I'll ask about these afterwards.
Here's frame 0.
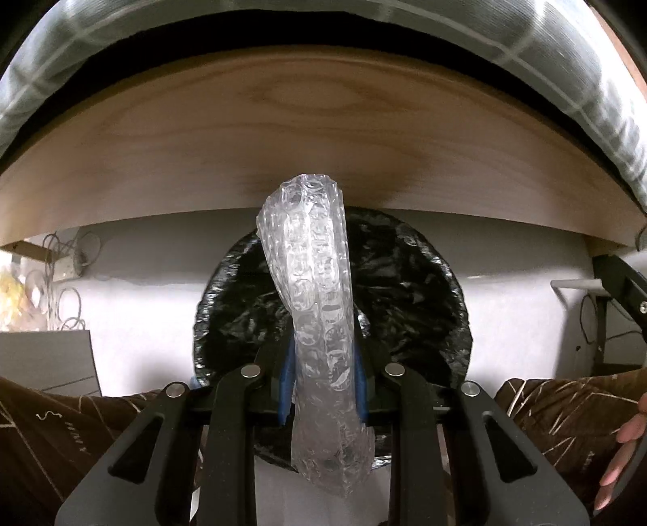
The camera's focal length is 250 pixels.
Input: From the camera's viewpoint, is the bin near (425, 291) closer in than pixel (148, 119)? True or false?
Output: false
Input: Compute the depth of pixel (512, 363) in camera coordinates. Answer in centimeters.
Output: 48.5
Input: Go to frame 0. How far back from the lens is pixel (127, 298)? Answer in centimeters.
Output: 43.8
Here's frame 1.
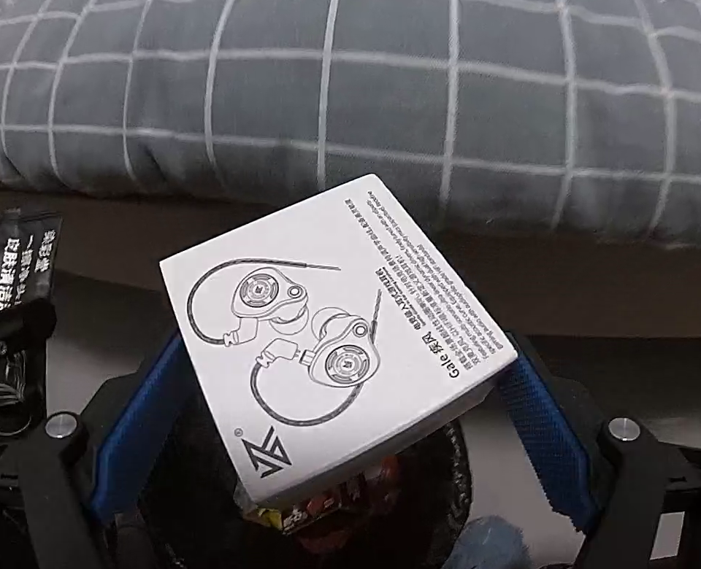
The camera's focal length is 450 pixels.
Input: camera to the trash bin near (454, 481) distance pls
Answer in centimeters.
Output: 32.7
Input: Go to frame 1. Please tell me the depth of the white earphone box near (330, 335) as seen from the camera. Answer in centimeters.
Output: 10.6
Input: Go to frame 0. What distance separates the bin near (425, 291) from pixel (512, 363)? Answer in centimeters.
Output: 50.7
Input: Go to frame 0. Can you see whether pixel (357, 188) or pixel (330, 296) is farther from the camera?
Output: pixel (357, 188)
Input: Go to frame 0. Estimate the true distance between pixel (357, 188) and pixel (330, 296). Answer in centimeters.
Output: 13.5
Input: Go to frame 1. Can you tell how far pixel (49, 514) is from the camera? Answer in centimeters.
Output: 5.3
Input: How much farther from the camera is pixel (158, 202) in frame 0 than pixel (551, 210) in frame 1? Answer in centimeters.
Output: 2.6
